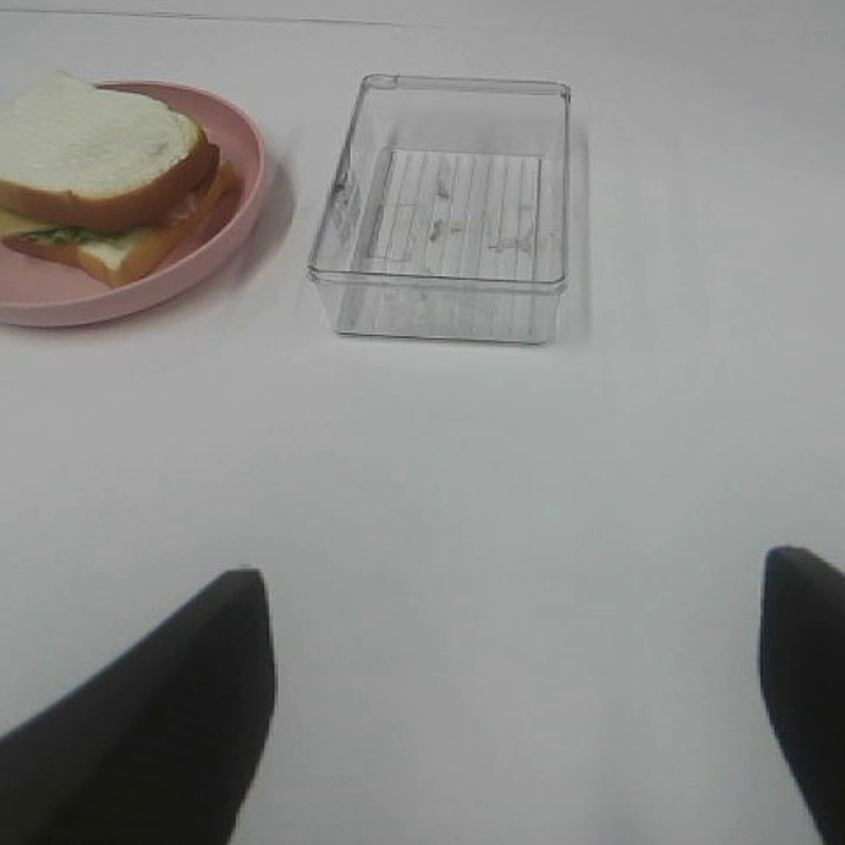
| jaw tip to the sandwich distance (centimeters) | 44.7 |
